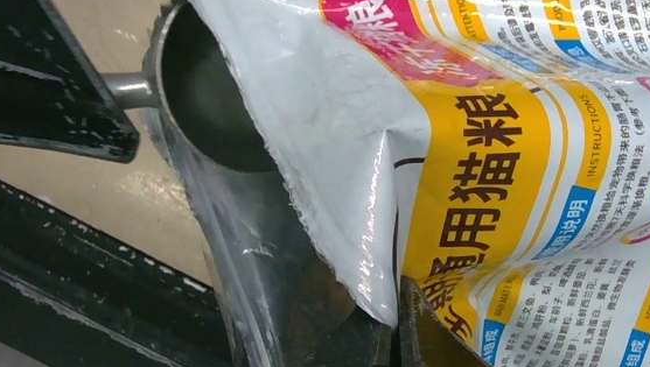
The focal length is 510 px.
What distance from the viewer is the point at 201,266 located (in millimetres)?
383

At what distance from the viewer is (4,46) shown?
0.579 feet

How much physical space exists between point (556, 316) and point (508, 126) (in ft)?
0.237

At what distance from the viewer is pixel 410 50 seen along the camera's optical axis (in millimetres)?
158

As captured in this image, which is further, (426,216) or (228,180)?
(228,180)

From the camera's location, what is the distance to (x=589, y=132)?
0.134 metres

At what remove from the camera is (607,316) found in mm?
159

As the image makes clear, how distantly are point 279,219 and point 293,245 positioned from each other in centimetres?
1.3

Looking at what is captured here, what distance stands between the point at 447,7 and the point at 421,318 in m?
0.109

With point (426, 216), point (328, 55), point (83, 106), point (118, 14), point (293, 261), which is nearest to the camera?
point (426, 216)

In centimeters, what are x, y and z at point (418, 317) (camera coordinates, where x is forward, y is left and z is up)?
(10.7, -2.0, -2.9)

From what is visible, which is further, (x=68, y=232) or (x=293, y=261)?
(x=68, y=232)

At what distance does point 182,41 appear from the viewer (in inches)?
8.08

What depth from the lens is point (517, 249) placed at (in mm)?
141

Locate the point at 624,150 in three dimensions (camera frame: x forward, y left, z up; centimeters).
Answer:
(13.4, -8.5, 1.0)

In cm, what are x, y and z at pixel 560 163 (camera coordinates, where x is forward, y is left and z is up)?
(13.2, -6.4, 0.6)

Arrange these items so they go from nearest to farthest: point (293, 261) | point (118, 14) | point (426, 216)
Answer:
point (426, 216), point (293, 261), point (118, 14)

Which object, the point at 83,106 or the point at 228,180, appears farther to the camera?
the point at 228,180

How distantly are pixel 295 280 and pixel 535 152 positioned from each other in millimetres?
121

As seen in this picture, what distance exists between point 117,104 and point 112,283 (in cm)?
22.8

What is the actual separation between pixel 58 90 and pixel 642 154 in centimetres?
18.9

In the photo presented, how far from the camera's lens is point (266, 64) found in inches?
6.50

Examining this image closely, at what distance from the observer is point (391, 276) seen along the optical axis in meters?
0.112
